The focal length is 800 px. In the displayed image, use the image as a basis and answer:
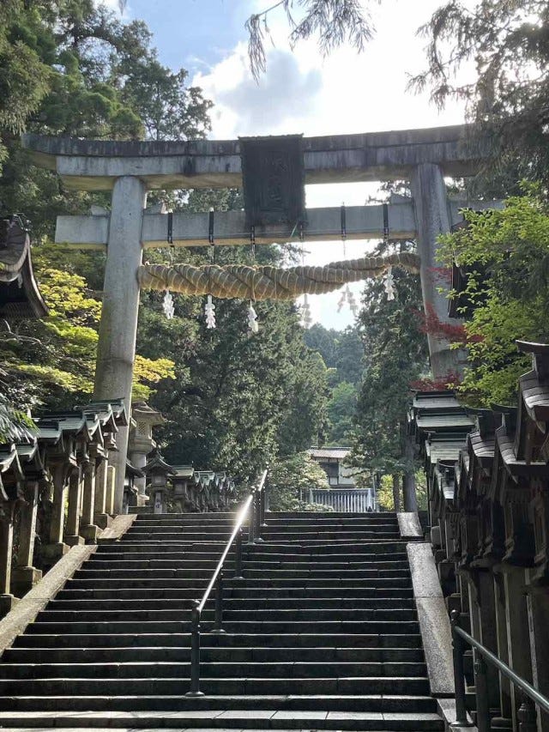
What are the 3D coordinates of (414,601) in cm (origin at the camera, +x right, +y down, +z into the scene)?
(166, 278, 946)

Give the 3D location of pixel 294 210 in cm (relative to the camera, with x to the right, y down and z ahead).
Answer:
(38, -293, 1512)

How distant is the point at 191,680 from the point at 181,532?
5.12m

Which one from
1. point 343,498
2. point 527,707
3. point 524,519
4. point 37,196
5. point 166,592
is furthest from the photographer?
point 343,498

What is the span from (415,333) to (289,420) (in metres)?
13.9

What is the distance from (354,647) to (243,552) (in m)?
3.05

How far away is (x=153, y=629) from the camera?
9172 millimetres

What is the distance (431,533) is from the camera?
10836 mm

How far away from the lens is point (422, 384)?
45.3 ft

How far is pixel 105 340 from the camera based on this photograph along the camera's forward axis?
14.7m

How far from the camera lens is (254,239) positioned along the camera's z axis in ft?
50.4

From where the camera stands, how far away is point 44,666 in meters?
8.36

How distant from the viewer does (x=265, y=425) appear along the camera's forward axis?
94.4ft

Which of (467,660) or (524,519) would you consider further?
(467,660)

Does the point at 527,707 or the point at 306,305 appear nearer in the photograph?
the point at 527,707

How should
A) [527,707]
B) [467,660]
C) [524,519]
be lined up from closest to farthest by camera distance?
[527,707], [524,519], [467,660]

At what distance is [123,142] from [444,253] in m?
7.81

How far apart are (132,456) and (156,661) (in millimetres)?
10725

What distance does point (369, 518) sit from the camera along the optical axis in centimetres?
1284

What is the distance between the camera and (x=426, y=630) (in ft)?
28.0

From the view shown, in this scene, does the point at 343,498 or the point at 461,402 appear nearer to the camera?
the point at 461,402

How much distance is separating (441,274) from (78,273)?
10.5 metres

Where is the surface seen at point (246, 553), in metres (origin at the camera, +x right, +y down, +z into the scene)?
(-0.39, 2.66, 11.34)
